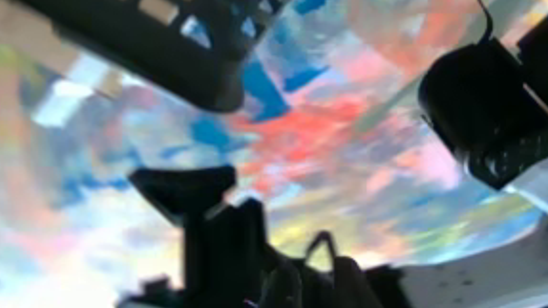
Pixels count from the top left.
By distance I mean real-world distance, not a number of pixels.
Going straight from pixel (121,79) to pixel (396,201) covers 71.3 centimetres.
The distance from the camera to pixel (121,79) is 100.1 centimetres.
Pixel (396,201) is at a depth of 142.7 centimetres.
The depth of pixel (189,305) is 42.8 centimetres.
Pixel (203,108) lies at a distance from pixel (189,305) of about 13.8 centimetres.
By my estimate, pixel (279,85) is 111.2 centimetres from the camera.
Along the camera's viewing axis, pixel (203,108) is 46.4 centimetres out.
